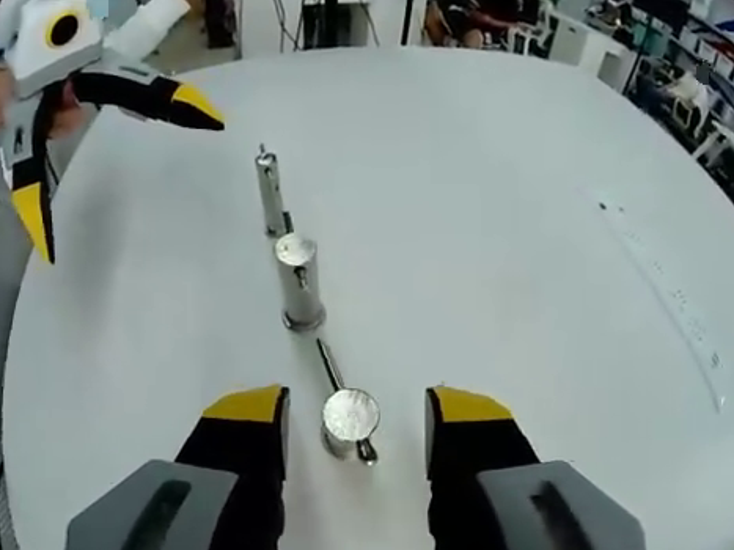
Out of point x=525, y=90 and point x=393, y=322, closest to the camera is point x=393, y=322.
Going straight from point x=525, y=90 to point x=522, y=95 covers 3.3 centimeters.
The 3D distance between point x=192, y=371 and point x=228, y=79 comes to 43.6 centimeters.
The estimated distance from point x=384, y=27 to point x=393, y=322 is 211.4 centimeters.
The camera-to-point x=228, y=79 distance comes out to 41.0 centimeters.
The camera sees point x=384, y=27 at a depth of 165.1 centimeters.
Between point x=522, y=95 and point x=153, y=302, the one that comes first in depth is point x=153, y=302.
